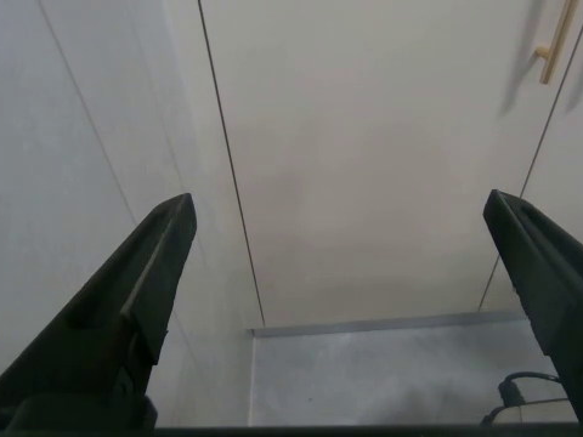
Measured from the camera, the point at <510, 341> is 73.9 cm away.
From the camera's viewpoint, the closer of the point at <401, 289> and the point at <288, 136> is the point at <288, 136>.
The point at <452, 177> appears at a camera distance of 49.8 cm.
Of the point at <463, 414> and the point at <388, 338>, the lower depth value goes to the point at <463, 414>.
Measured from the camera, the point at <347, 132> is 44.5 cm away.
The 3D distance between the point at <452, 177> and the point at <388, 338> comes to 39.5 cm.
